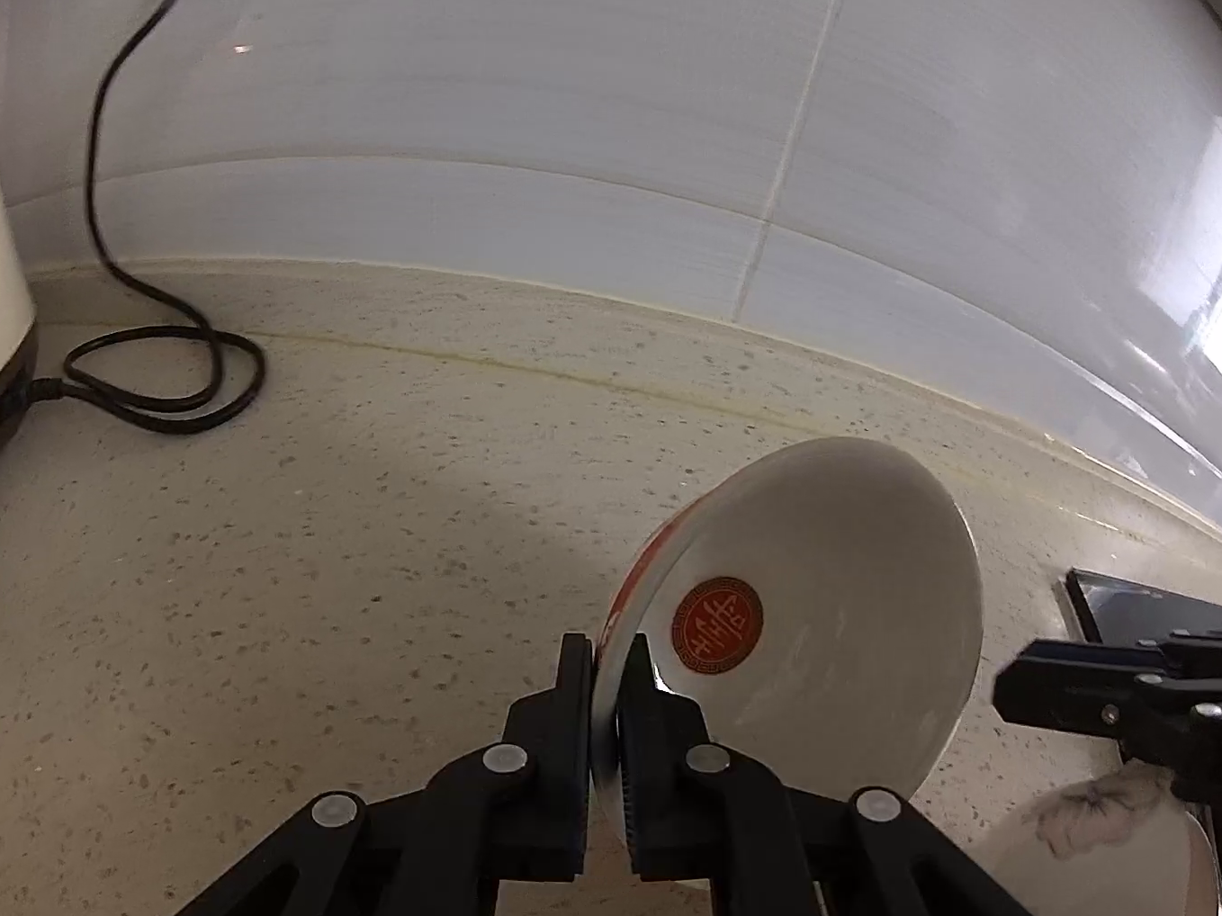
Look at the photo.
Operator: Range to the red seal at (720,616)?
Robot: 13.7 centimetres
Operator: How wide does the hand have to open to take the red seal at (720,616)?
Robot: 2.6 centimetres
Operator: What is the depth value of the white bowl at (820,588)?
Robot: 13.0 centimetres
